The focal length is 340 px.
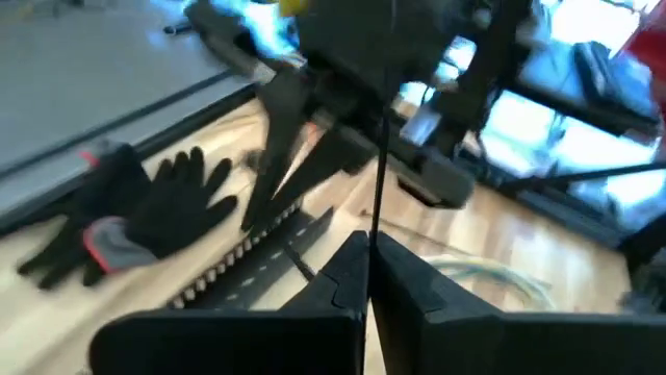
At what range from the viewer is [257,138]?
607 millimetres

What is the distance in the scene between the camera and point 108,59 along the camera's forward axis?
235.0 centimetres

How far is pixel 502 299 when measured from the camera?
0.465m

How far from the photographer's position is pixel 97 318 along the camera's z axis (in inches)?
13.60

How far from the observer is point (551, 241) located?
58.8 centimetres

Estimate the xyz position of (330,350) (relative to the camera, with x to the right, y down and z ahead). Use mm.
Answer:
(-1, 17, 36)

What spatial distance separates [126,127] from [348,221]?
1880 millimetres

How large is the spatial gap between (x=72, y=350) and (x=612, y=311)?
0.699 m

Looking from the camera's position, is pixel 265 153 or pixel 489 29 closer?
pixel 265 153

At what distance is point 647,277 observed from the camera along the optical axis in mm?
582

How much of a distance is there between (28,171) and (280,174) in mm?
1936

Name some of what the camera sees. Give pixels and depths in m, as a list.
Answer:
- black glove [139, 211]: 0.400 m

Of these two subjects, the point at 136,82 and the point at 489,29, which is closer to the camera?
the point at 489,29

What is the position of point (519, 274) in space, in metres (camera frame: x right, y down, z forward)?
(0.278, 0.126, 0.506)

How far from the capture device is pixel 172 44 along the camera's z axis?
2.716m

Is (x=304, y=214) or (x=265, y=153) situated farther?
(x=304, y=214)

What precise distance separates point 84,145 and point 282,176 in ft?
6.588

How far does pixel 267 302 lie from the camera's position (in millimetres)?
395
